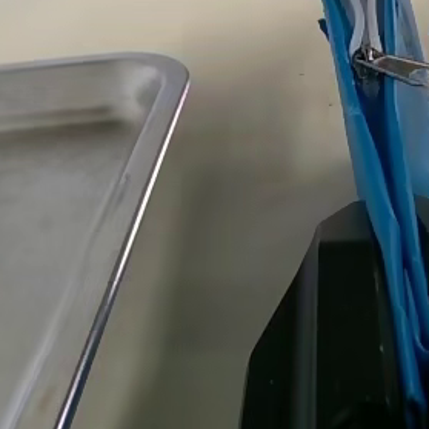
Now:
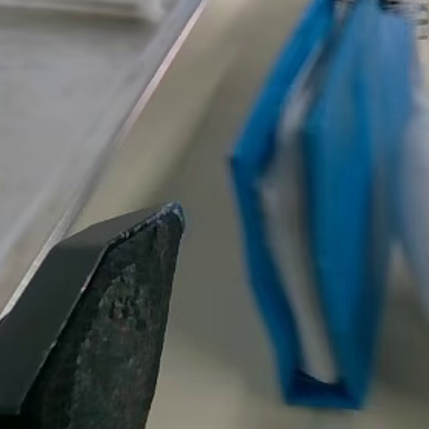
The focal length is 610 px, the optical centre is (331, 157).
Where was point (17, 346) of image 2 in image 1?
on the gripper
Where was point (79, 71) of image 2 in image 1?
[56, 197]
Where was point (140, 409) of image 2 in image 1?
on the gripper
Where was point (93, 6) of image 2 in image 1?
[62, 118]
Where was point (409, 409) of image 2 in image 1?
out of view
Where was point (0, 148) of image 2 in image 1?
out of view
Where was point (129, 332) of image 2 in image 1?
on the gripper
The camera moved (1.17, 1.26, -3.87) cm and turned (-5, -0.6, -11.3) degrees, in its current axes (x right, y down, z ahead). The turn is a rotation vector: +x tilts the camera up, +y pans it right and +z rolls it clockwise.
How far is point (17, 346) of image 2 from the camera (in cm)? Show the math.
Same point in image 1: it moves with the camera, so can't triangulate
Estimated depth ≈ 6.0 cm
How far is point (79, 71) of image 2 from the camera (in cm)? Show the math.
Same point in image 1: (56, 197)
Lens distortion: small
Without the rotation = (56, 197) rotated by (5, 0.6, 11.3) degrees = (66, 90)
Parallax in y = 90 - 71 = 19 px
Pixels from centre = 90 - 157 = -67 px
Depth = (focal length · move down - pixels from centre · move ahead) / parallax = (610 · 1.26 - (-67) · (-3.87)) / 19 = (768.6 - 259.29) / 19 = 509.31 / 19 = 26.8 cm
